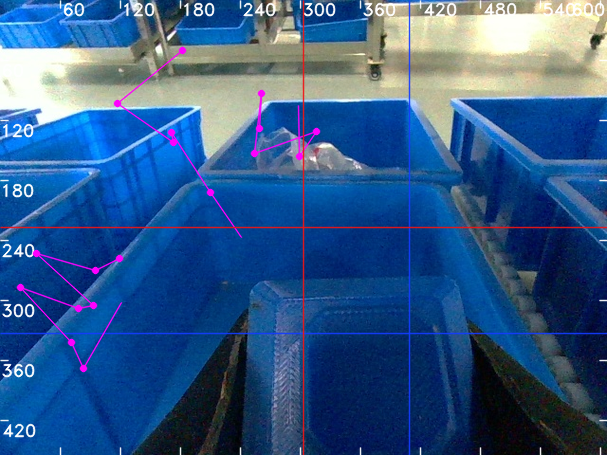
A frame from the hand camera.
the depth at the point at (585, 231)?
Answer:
388mm
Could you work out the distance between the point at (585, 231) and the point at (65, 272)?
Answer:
598mm
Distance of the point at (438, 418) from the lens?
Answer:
70mm
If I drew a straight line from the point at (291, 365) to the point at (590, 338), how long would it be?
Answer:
440mm
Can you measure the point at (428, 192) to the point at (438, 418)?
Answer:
415mm
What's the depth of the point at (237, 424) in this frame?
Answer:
70mm
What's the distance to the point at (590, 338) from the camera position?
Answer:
392mm
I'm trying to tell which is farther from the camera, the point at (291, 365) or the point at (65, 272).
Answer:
the point at (65, 272)
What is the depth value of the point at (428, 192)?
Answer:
459mm
